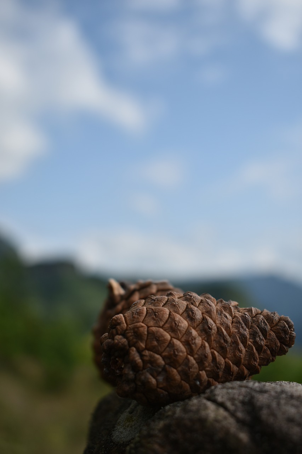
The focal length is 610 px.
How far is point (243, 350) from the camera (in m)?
0.238
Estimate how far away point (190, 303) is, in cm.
23.9
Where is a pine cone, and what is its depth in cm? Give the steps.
Position in the image: (189, 345)
Edge pixels: (102, 358), (292, 330)
Size in pixels = sqrt((292 - 102)**2 + (358 - 330)**2) = 192 px
Real size ~ 7.5 cm
Depth = focal length * real size / size in pixels = 610 * 7.5 / 192 = 23.8 cm
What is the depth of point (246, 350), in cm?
23.9
